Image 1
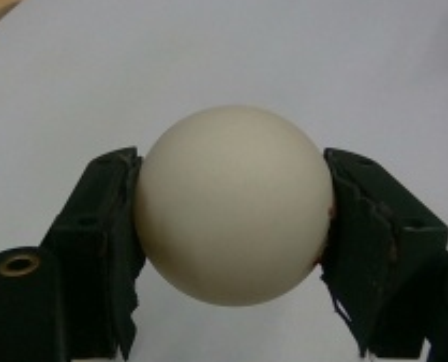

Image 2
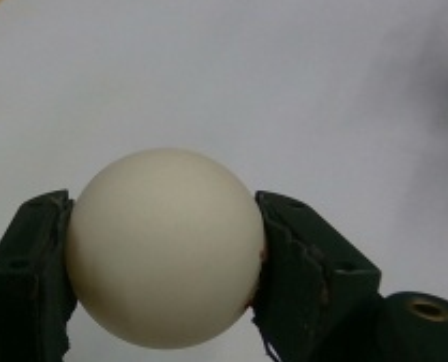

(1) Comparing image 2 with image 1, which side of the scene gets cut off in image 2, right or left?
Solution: left
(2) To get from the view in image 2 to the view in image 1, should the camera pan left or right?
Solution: left
